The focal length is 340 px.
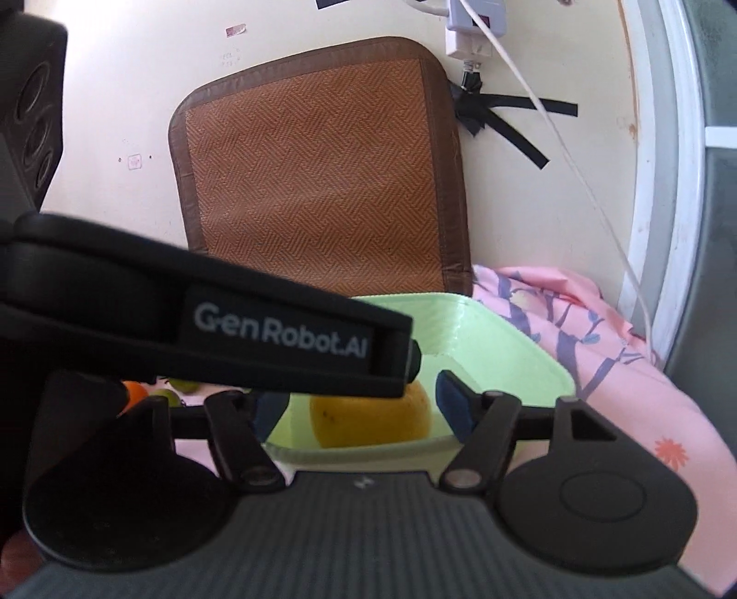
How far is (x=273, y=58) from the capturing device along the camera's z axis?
0.37 meters

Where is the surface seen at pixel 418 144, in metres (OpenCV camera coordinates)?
(0.067, -0.173, 0.364)

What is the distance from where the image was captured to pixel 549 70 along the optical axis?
0.32 meters

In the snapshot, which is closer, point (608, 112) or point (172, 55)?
point (608, 112)

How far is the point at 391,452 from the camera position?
0.12m

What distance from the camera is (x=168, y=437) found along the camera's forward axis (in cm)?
6.6

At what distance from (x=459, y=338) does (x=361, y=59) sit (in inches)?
13.13

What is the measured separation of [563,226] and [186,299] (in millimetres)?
453

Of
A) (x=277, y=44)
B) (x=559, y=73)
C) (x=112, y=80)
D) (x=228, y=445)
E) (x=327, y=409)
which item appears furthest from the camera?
(x=112, y=80)

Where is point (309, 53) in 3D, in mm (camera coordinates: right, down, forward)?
(-64, -304, 351)

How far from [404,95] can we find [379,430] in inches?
14.14

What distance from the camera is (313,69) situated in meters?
0.35

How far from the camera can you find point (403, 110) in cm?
35.4

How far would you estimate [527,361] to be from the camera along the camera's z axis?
7.77 inches

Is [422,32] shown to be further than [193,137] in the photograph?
No

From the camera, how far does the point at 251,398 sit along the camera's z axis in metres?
0.10

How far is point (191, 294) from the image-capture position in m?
0.06

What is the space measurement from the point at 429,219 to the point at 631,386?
281mm

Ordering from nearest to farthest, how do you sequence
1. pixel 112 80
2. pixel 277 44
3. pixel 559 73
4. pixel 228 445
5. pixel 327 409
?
1. pixel 228 445
2. pixel 327 409
3. pixel 559 73
4. pixel 277 44
5. pixel 112 80

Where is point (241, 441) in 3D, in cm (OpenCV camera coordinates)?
(-2.7, 3.3, 6.8)

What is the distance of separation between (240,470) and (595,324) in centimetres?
39.5

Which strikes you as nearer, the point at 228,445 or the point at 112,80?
the point at 228,445

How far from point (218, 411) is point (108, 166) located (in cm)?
60.4
